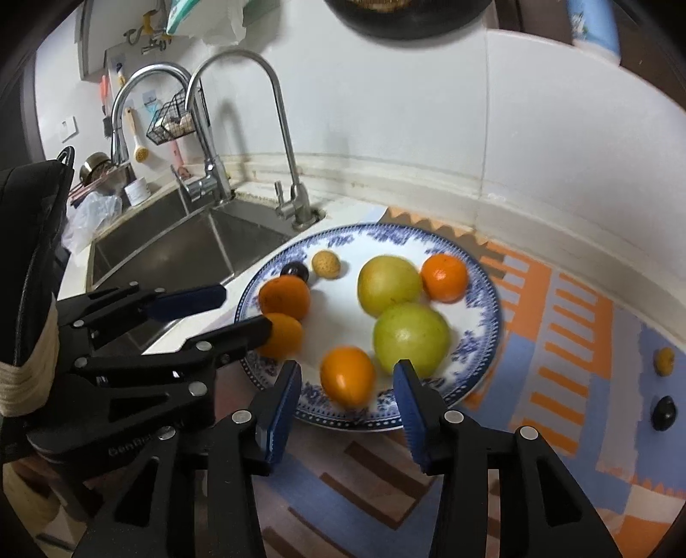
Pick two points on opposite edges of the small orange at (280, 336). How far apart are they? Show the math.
Actual size: about 3.3 cm
Endpoints: (276, 361), (285, 314)
Apparent size = sqrt((285 - 276)^2 + (361 - 314)^2) = 48 px
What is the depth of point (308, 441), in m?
0.14
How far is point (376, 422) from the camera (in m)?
0.14
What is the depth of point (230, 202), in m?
0.49
